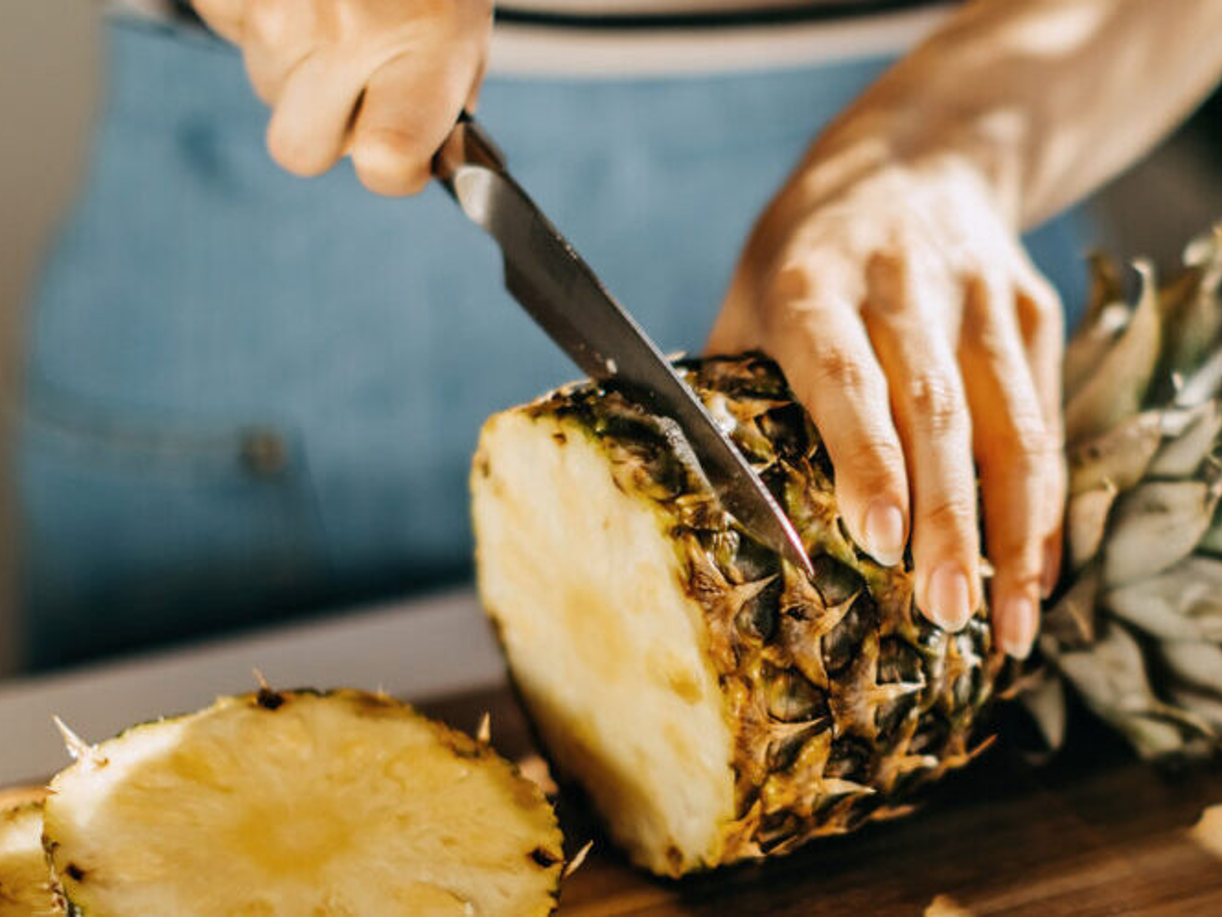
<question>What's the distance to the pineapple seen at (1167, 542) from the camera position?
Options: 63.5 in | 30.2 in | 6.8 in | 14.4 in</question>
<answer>30.2 in</answer>
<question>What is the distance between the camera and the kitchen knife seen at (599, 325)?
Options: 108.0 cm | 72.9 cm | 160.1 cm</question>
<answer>72.9 cm</answer>
